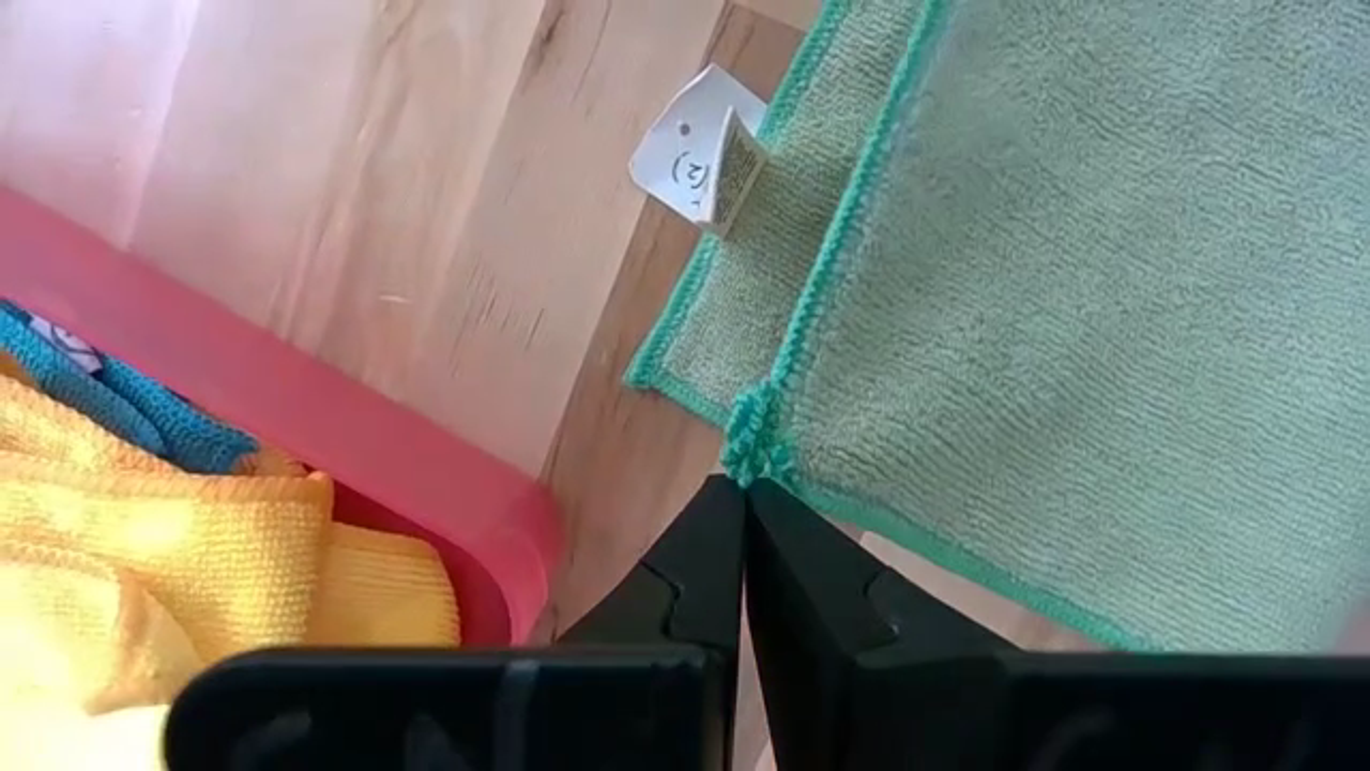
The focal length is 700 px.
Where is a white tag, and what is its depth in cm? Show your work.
Pixel: (703, 155)
Edge pixels: (670, 206), (748, 91)
Span in the image = sqrt((748 - 670)^2 + (206 - 91)^2) = 139 px
True span: about 3.6 cm
Depth = focal length * true span / span in the image = 700 * 3.6 / 139 = 18.1 cm
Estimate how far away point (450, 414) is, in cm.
19.8
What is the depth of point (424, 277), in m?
0.19
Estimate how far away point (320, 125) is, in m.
0.19
